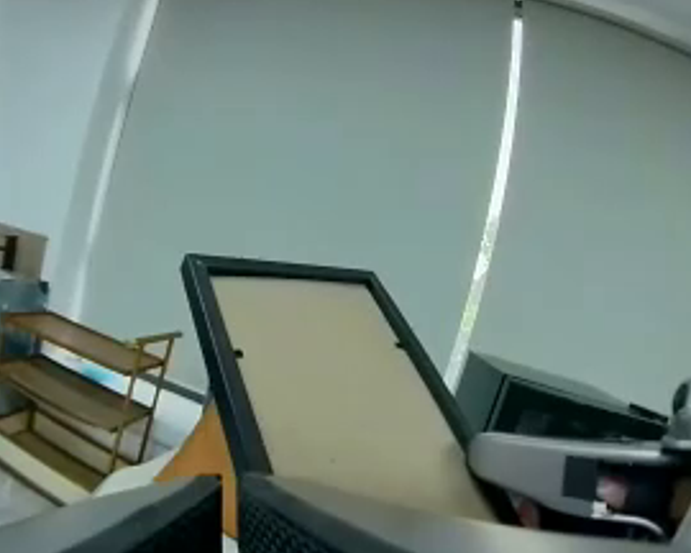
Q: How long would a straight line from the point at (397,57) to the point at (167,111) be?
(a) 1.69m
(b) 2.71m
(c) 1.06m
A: c
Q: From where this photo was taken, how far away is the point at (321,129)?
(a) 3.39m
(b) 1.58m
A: b
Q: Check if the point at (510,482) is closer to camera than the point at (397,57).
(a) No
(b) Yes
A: b
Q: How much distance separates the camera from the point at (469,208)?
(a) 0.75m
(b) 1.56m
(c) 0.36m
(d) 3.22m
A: b
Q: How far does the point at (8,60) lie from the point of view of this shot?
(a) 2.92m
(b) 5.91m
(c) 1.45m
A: c
